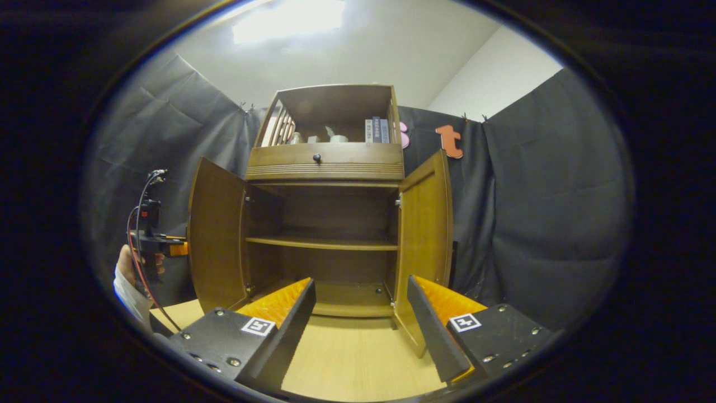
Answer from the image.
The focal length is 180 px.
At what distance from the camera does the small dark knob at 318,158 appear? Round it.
Close to 56 centimetres.
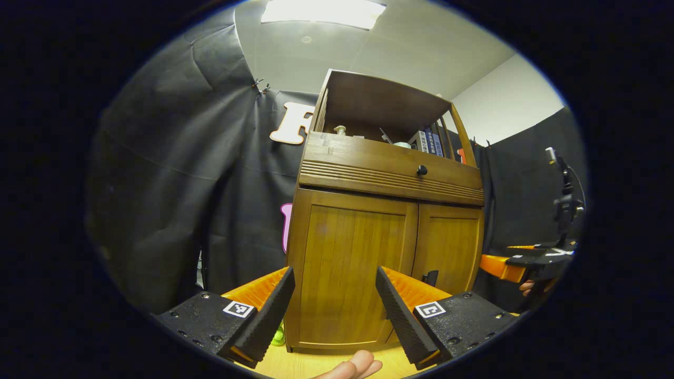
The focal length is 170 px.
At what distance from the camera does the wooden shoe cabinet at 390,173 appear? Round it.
Close to 33 centimetres.
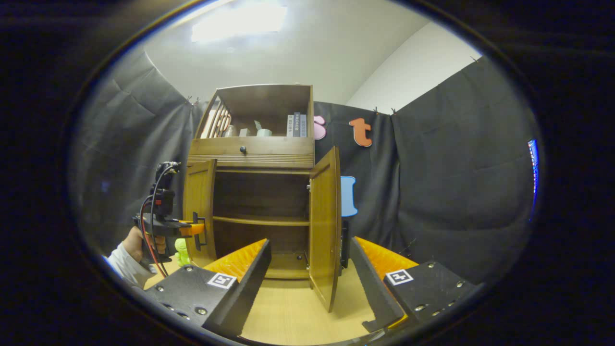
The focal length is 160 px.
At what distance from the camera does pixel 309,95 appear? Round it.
Close to 82 centimetres.
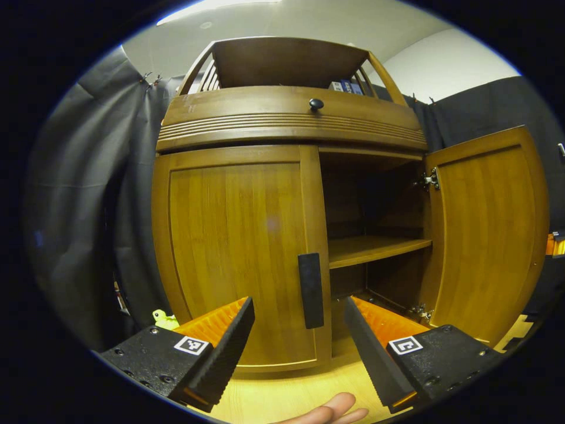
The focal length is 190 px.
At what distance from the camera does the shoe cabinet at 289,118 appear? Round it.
Close to 25 centimetres.
